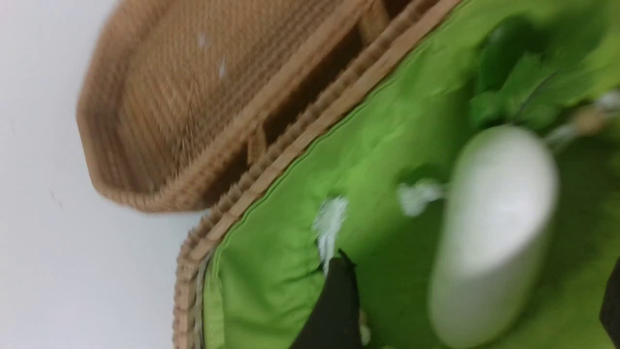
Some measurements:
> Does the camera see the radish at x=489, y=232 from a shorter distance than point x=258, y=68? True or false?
True.
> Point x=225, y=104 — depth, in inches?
11.3 inches.
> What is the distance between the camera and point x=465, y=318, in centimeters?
23.1 centimeters.
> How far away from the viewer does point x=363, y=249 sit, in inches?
11.2 inches.
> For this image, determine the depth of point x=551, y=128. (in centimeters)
23.7 centimeters.
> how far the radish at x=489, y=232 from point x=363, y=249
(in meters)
0.089 meters.
